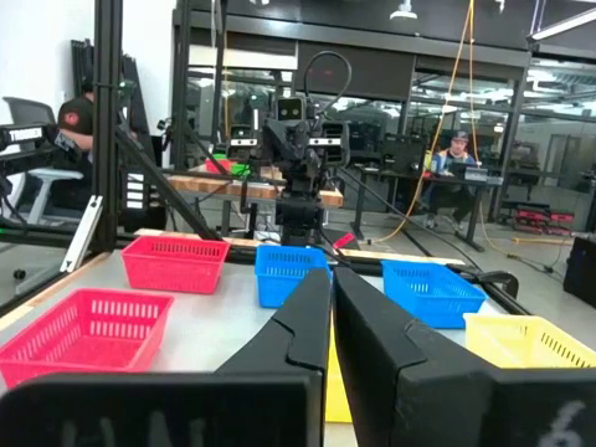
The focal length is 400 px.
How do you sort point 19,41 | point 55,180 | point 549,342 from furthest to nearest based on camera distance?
point 19,41, point 55,180, point 549,342

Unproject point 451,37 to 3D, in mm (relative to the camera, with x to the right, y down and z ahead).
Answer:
(1561, -1890, 4087)

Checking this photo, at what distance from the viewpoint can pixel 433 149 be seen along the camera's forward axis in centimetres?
416.7

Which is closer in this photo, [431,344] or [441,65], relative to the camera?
[431,344]

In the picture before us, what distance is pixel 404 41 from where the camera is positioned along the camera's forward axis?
4.126 m

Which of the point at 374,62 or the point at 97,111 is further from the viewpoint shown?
the point at 374,62

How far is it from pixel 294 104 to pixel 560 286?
3646 mm

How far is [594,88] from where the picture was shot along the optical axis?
421.7 centimetres

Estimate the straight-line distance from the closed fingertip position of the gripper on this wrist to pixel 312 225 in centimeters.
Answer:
65.3

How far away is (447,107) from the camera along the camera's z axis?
4261mm

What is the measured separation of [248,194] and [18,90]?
2950 mm

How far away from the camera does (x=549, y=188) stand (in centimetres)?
446.0

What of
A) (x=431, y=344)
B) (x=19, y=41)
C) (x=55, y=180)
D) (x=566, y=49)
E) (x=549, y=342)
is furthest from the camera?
(x=566, y=49)

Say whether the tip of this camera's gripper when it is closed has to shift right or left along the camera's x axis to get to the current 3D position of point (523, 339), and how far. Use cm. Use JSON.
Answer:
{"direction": "right", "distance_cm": 27.0}

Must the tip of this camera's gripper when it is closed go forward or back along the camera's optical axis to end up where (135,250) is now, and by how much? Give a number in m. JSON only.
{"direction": "forward", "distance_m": 0.530}

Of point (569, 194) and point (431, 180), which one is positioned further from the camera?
point (569, 194)

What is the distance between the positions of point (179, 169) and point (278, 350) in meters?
1.953

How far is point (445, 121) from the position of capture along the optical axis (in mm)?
4299

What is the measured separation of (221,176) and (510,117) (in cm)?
372.4

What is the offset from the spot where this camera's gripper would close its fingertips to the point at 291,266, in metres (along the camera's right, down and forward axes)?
(-0.023, 0.057, 0.605)

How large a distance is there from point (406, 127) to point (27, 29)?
11.780 feet

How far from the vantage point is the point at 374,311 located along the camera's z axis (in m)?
0.078

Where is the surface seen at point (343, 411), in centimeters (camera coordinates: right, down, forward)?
(4.3, 17.8, 38.4)

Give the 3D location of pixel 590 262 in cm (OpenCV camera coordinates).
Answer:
(225.3, 30.2, 308.5)

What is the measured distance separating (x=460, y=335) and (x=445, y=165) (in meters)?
3.619

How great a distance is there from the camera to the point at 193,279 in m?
0.603

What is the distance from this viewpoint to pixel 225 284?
25.79 inches
